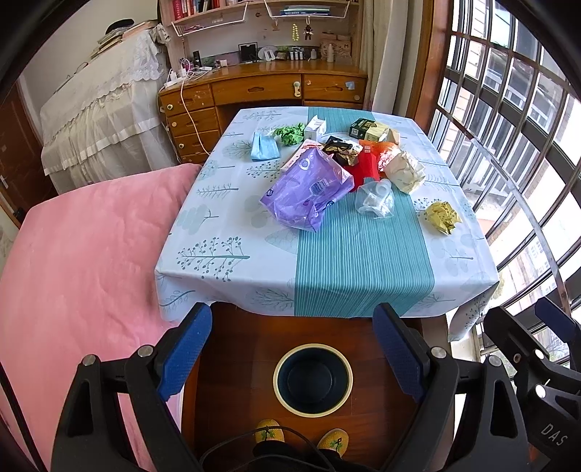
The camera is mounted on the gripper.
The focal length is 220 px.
From the viewpoint of this photo, the cloth-covered table at (349, 261) is 34 cm away.
The distance between the lens and the wooden desk at (261, 87) is 96 cm.
The estimated distance from the cream paper ball at (405, 170) to the wooden desk at (261, 87) is 96 cm.
The picture puts the blue mask at (263, 147) at a depth of 49 cm.
Of the spot at pixel (222, 422) and the spot at pixel (150, 393), the lower depth value goes to the spot at pixel (150, 393).
The depth of the cream paper ball at (405, 170) is 39 cm.
The purple plastic bag at (307, 192) lies at roughly 37 cm from the camera.
